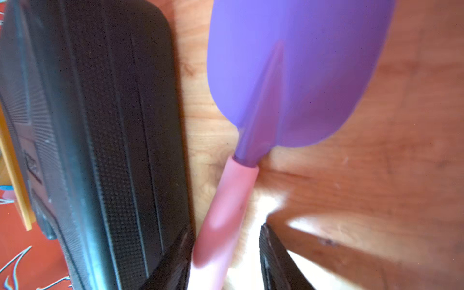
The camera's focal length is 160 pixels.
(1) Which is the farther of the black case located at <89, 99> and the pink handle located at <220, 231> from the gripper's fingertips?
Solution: the black case
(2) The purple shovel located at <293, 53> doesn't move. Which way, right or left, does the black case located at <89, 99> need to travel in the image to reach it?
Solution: right
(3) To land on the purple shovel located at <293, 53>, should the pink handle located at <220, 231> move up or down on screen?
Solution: up
